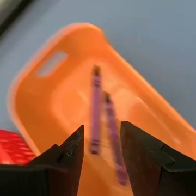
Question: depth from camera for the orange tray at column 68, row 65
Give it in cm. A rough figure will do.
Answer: ~18 cm

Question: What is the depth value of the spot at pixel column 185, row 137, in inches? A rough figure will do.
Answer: ~6 in

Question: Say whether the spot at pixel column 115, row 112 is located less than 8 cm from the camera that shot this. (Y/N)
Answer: N

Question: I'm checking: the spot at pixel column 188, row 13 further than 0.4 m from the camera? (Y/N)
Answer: N

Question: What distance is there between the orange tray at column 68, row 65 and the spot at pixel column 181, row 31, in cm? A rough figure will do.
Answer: ~12 cm

